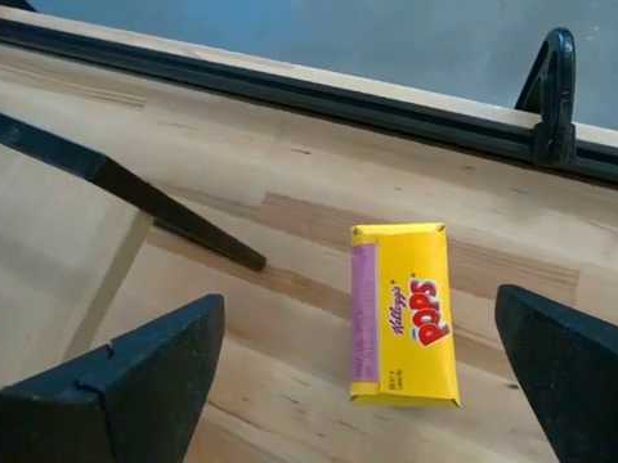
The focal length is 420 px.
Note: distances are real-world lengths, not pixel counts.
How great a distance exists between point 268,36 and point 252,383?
1433 millimetres

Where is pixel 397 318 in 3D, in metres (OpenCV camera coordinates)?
(0.035, 0.034, 0.163)

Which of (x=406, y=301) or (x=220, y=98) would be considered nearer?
(x=406, y=301)

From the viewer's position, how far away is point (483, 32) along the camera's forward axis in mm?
1313

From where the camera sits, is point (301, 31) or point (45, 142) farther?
point (301, 31)

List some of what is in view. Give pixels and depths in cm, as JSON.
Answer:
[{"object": "yellow box", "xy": [401, 315], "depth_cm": 16.3}, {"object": "clamp", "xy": [555, 89], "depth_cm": 26.3}]

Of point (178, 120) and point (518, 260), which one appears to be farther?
point (178, 120)

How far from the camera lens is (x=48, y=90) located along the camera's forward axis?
0.420 m

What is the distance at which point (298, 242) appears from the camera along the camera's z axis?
317mm

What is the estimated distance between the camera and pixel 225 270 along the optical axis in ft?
1.064

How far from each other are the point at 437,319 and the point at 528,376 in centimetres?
7.2

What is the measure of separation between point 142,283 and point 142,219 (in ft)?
0.578

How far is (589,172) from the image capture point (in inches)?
10.85

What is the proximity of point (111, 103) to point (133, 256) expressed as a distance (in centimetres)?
27.7

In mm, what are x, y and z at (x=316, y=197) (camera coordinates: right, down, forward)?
(6, -26, 324)

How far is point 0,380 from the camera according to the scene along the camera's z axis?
0.559 feet

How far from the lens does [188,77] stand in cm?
37.6

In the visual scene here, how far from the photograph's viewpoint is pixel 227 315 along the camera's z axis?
12.35 inches
